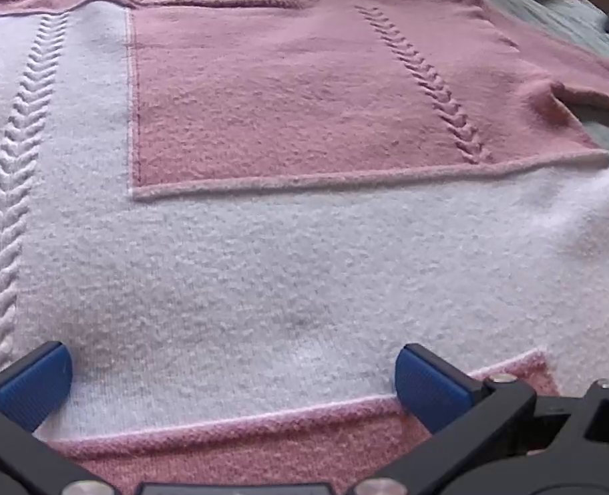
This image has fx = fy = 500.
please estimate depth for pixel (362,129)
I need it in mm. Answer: 245 mm
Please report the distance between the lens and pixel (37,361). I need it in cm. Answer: 11.1 cm
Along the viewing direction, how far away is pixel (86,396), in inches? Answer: 5.2 in
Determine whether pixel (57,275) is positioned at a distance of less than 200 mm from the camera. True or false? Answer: true
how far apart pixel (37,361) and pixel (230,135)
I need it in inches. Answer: 5.6 in
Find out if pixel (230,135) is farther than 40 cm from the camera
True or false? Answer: false
